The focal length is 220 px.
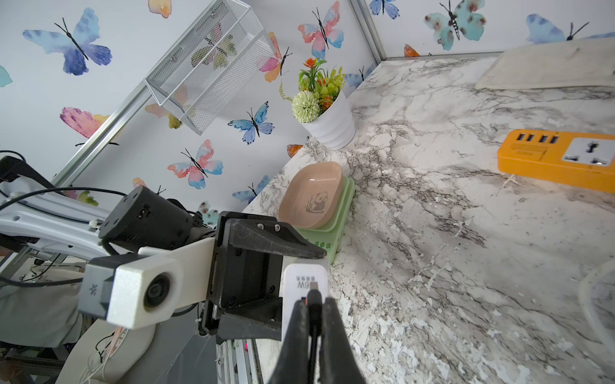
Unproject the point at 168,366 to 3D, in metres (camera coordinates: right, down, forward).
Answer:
(-0.334, 0.391, 0.512)

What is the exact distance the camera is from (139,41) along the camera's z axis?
1.689 feet

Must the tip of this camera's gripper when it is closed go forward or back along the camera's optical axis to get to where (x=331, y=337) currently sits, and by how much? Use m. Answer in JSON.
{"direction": "back", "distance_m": 0.023}

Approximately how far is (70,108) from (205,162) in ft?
1.017

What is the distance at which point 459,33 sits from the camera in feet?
1.633

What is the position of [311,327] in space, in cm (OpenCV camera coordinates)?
(0.1, 5.0, 8.4)

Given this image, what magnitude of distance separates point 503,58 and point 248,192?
28.99 inches

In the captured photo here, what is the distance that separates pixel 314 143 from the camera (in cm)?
67.7

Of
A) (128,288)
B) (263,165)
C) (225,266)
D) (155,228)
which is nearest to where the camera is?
(128,288)

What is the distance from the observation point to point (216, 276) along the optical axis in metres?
0.178

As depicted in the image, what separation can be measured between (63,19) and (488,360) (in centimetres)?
90.1

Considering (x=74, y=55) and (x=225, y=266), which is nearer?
(x=225, y=266)

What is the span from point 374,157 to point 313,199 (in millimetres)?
161

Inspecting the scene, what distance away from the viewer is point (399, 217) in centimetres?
36.5

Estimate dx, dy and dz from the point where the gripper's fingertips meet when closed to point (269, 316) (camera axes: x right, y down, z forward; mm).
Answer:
(-32, 44, 77)

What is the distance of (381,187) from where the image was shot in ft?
1.387

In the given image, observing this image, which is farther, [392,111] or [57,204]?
[392,111]

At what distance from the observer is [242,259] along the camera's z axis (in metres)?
0.184

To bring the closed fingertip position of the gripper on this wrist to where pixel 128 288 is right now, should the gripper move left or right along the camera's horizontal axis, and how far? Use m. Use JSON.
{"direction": "left", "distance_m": 0.092}

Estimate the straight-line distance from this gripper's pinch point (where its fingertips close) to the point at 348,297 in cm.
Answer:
27.7

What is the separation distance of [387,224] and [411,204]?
50mm

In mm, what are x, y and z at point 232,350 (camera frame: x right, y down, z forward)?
(-152, 295, 426)

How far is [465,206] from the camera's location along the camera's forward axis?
12.29 inches

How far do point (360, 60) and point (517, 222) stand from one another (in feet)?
2.171

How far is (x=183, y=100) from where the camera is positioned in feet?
1.850

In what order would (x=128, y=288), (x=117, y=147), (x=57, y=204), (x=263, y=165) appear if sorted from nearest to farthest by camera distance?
1. (x=128, y=288)
2. (x=57, y=204)
3. (x=117, y=147)
4. (x=263, y=165)

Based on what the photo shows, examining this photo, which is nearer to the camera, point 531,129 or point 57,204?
point 57,204
